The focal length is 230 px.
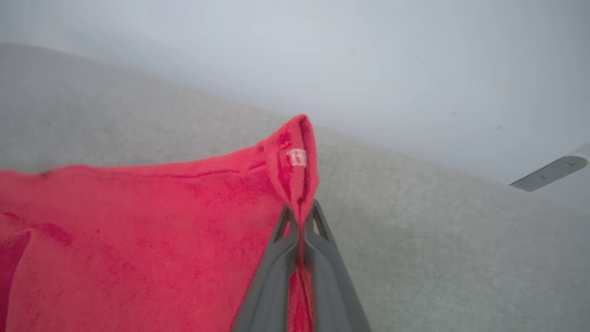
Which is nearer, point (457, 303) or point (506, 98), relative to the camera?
point (457, 303)

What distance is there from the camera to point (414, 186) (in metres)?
0.229

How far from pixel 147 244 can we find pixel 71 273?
5.6 cm

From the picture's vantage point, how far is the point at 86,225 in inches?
7.35

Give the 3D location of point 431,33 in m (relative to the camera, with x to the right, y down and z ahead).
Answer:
(0.153, -0.148, 0.249)

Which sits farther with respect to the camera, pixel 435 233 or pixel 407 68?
pixel 407 68

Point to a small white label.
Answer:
[297,157]

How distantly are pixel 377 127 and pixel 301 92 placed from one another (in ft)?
0.428

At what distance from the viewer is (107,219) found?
0.191 metres

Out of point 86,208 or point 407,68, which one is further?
point 407,68

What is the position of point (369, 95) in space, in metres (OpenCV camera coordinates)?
(0.110, -0.101, 0.330)

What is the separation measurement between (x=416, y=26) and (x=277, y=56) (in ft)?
0.601

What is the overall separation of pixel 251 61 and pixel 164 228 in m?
0.271

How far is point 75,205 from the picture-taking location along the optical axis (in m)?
0.194

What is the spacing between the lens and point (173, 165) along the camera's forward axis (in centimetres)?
22.0

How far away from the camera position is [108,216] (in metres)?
0.193

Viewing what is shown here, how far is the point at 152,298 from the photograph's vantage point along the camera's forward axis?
16.3 centimetres

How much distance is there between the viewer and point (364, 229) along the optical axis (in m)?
0.205
